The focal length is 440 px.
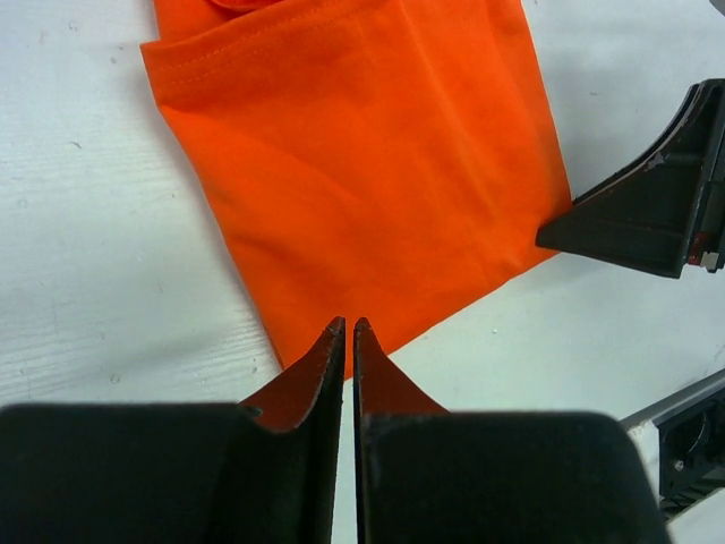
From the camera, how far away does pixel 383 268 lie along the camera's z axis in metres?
0.239

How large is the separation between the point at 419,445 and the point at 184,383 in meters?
0.208

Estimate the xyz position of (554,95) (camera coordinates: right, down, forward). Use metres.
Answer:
(0.130, -0.127, 0.310)

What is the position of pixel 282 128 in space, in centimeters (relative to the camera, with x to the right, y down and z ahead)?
(-4.0, -6.8, 20.4)

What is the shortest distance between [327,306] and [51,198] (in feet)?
0.429

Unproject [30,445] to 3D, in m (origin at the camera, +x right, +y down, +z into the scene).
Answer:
(-0.025, 0.013, 0.032)

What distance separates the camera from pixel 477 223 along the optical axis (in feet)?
0.859

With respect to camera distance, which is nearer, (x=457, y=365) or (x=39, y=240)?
(x=39, y=240)

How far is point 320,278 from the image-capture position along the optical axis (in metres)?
0.225

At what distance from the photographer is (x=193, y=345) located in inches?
8.53

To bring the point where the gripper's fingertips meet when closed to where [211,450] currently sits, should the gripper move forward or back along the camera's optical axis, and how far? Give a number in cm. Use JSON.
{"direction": "back", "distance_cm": 11.0}

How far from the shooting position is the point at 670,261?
0.794 feet

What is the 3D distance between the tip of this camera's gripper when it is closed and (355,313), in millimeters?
88

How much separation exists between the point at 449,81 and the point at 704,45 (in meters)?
0.300

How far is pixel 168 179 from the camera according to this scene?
204 mm

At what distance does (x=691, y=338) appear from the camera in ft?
1.378

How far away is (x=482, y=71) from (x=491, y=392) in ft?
0.683

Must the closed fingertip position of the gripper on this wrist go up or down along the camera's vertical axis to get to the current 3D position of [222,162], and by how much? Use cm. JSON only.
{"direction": "up", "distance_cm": 7.4}

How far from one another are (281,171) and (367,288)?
7.5 centimetres

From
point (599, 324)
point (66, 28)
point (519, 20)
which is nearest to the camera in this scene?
point (66, 28)

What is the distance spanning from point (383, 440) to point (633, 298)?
40.1 centimetres

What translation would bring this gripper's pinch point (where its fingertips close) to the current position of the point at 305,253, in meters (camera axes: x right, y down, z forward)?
(-0.024, -0.035, 0.071)

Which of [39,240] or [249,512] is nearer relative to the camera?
[249,512]

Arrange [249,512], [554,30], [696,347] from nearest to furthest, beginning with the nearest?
[249,512] < [554,30] < [696,347]

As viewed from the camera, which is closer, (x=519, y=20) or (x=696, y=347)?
(x=519, y=20)

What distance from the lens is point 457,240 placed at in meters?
0.257

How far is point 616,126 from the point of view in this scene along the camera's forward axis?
0.342 meters
